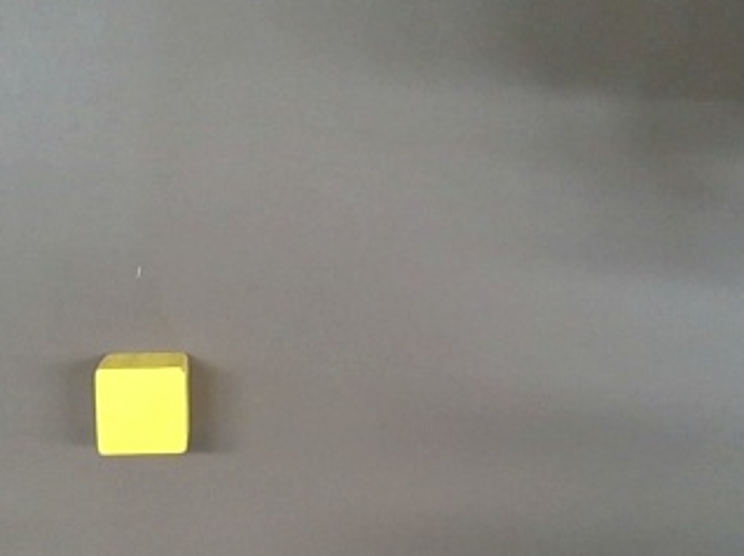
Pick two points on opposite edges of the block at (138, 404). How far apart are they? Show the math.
Actual size ≈ 5.4 cm
Edge pixels: (94, 404), (193, 404)
Apparent size = 193 − 94 = 99 px
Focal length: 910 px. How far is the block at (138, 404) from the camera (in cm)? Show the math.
Depth = focal length × actual size / apparent size = 910 × 5.4 / 99 = 49.6 cm
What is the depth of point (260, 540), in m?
0.573
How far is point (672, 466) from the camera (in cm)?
56.7
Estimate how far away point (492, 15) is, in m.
0.510
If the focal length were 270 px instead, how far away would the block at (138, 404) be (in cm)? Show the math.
Depth = focal length × actual size / apparent size = 270 × 5.4 / 99 = 14.7 cm
